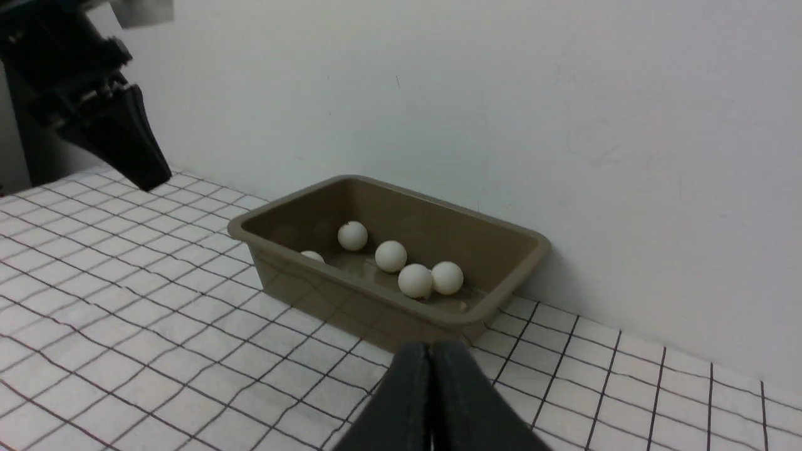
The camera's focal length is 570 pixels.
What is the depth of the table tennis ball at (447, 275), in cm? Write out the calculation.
Real size ≈ 4.0 cm
Edges: (445, 261), (450, 294)
Apparent size = √((450 − 445)² + (294 − 261)²) = 33 px
Distance from the camera = focal length × real size / apparent size = 570 × 4.0 / 33 = 69.1 cm
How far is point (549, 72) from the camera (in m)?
0.59
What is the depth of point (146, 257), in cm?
70.0
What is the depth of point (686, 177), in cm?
55.8
